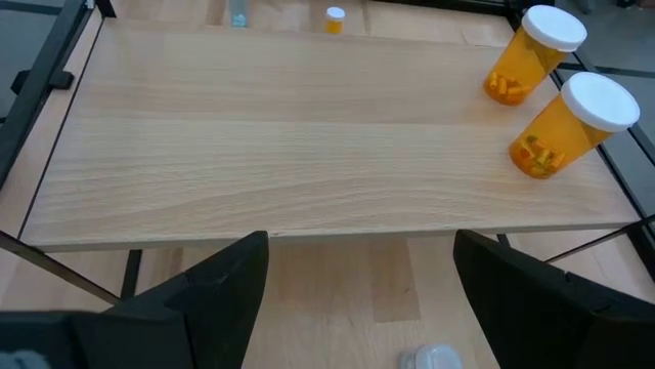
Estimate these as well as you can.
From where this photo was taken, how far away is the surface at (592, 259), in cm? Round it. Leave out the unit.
39

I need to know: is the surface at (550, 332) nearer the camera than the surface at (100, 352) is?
nope

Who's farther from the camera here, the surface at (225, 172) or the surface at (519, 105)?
surface at (519, 105)

